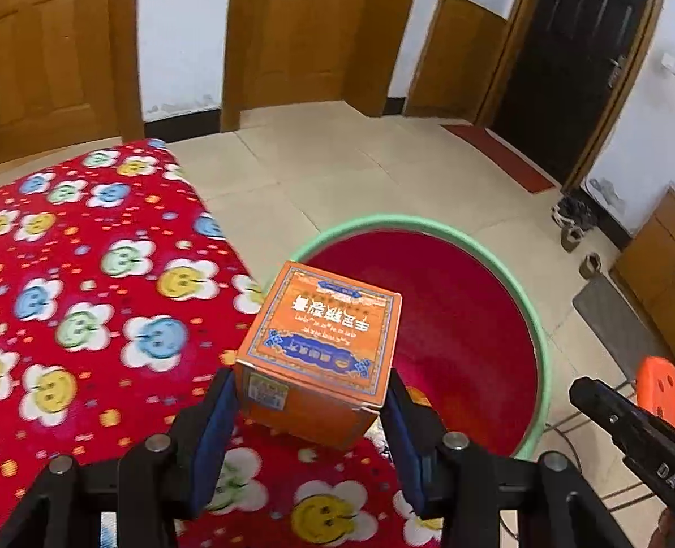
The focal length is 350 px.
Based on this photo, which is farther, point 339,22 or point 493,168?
point 493,168

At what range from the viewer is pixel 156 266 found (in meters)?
0.205

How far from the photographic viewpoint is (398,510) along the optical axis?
0.138m

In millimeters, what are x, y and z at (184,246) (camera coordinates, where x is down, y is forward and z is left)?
(-19, 222, 104)

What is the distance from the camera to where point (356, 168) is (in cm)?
143.6

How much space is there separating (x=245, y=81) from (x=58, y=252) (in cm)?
164.5

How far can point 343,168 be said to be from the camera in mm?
1409

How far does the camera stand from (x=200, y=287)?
7.91 inches

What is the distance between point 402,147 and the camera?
1.688 meters

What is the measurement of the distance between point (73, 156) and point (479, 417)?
5.540 ft

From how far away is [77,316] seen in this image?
0.166m

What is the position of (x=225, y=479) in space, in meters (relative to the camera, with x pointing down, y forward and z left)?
(0.094, 0.132, 0.050)

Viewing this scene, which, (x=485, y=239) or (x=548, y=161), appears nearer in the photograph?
(x=485, y=239)

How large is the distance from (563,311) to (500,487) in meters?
1.344

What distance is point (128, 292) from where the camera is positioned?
0.187m

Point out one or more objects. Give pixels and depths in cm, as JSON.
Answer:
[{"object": "green-rimmed red basin", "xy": [536, 343], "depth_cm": 25.1}, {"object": "counter", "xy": [33, 309], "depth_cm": 16.0}, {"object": "orange box", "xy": [321, 360], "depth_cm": 9.7}]

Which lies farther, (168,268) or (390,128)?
(390,128)

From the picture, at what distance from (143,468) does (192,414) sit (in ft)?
0.078
